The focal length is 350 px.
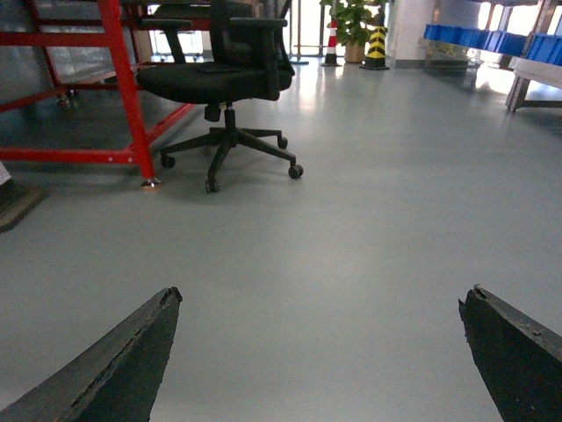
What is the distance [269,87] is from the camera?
4.346ft

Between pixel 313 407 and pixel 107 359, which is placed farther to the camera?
pixel 313 407

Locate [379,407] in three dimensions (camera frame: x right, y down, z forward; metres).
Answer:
(0.178, 0.361, 0.671)

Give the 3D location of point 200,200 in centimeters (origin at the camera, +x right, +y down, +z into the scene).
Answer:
(-33.6, -7.4, 137.7)

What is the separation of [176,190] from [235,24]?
0.665 meters

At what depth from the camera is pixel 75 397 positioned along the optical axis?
64mm

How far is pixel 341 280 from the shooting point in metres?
0.978

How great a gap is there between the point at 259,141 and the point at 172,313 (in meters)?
1.517

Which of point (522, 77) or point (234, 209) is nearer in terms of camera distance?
point (234, 209)

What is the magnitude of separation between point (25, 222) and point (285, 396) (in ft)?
3.667

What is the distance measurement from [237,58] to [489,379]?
1.697 meters

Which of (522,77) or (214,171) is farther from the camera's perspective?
(522,77)

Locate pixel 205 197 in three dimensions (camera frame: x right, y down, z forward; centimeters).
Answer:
(-31.9, -8.5, 139.1)

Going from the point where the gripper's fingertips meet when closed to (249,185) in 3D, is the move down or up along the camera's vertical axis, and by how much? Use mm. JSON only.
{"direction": "up", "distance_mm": 161}

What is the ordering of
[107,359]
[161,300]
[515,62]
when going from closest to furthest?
[107,359]
[161,300]
[515,62]

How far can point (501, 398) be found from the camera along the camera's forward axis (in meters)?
0.085

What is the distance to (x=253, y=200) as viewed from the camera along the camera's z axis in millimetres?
1376

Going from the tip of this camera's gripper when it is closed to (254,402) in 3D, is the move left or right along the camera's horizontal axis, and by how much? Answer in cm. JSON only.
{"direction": "left", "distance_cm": 7.2}

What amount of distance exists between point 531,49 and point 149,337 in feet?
9.248

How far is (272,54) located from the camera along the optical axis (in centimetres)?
125.0

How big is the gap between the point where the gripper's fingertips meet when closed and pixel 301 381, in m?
0.690

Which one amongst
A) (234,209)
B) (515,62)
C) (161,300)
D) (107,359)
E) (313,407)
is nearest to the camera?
(107,359)

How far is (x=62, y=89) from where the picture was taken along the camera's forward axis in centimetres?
258.2

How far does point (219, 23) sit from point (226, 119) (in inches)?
17.06

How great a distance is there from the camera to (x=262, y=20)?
1.180 m

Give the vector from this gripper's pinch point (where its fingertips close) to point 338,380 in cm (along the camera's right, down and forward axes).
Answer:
(9.7, 30.8, 61.9)

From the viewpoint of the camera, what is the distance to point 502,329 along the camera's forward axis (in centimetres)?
8.1
